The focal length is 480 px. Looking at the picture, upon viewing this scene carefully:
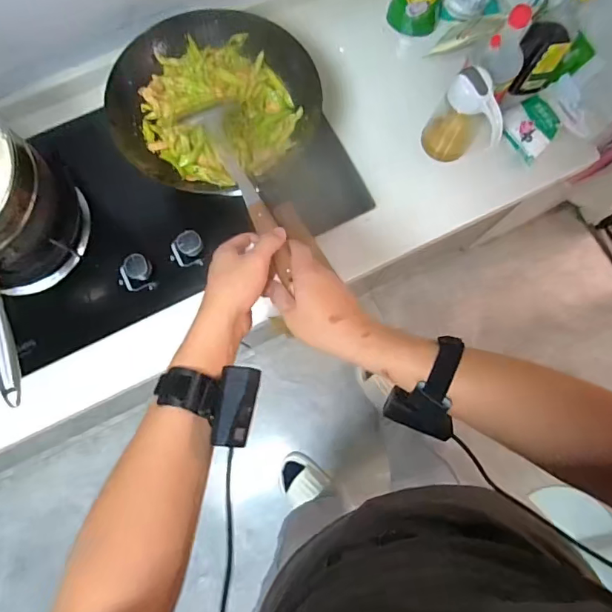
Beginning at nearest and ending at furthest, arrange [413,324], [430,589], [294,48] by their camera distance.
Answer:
[430,589], [294,48], [413,324]

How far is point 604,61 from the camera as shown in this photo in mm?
773

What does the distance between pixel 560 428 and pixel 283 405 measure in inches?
53.10

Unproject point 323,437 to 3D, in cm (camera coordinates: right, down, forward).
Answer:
(6.2, 44.9, 168.6)

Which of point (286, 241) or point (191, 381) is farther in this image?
point (286, 241)

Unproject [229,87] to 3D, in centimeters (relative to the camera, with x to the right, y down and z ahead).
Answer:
(-13.0, -37.2, 78.1)

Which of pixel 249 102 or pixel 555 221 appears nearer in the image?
pixel 249 102

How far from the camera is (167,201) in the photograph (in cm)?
100.6

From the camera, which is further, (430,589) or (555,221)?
(555,221)

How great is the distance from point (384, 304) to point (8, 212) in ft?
4.219

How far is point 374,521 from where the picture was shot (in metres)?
0.469

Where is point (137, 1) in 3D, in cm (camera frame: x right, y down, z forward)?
(-30.7, -55.6, 83.1)

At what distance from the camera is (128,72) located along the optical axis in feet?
2.482

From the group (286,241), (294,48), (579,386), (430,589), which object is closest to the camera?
(430,589)

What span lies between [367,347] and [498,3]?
84.5cm

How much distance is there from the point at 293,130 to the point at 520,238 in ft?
4.535

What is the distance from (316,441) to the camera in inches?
66.24

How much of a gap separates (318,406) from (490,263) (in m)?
0.913

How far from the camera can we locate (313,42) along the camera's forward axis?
0.928 meters

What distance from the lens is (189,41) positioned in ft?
2.562

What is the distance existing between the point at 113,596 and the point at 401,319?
4.806 ft

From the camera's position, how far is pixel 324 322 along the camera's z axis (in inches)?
19.25

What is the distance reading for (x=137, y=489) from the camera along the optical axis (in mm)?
426
